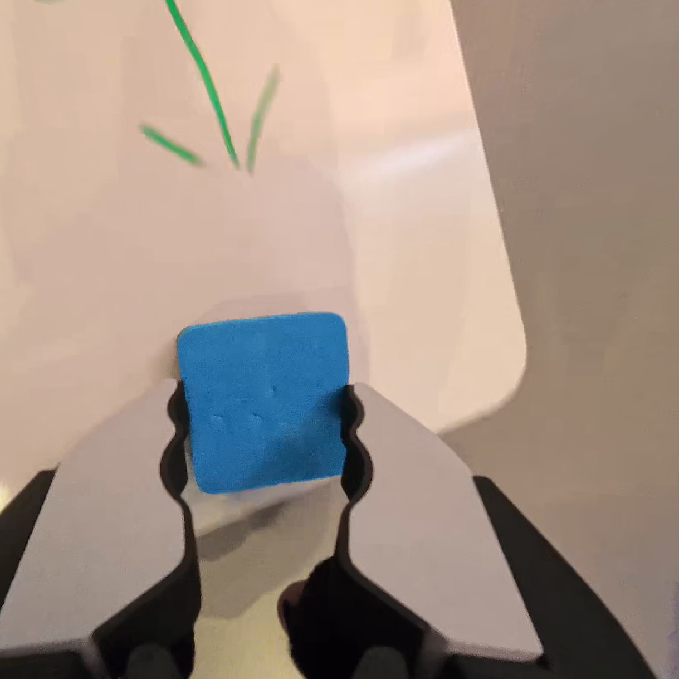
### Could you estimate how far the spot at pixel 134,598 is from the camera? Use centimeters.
5.7cm.

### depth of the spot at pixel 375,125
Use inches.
6.2in.

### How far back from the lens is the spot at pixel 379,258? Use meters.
0.161m.

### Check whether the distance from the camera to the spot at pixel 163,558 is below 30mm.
No.

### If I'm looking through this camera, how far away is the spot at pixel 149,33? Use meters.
0.137m.

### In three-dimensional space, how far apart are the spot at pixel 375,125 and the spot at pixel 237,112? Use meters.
0.043m.

